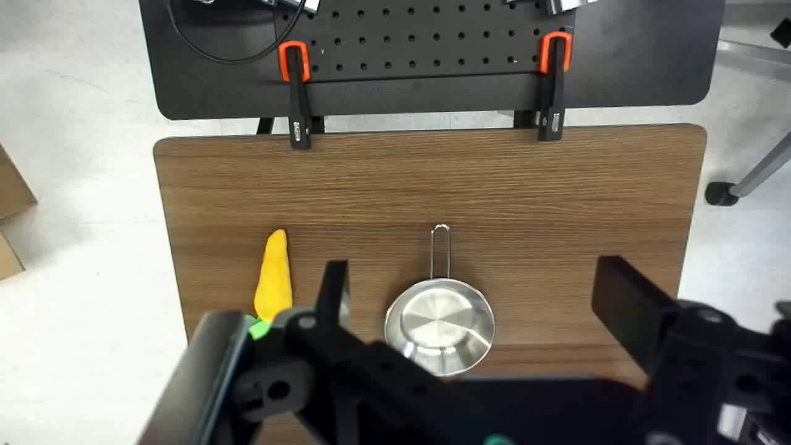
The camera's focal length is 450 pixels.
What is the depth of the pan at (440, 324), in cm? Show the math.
Physical size ≈ 11.6 cm
Opposite edges: (413, 284), (495, 330)
Size in the image = √((495 - 413)² + (330 - 284)²) = 94 px
Distance from the camera = focal length × physical size / size in the image = 450 × 11.6 / 94 = 55.5 cm
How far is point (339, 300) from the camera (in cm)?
12.7
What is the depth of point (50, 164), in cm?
121.9
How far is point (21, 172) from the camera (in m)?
1.225
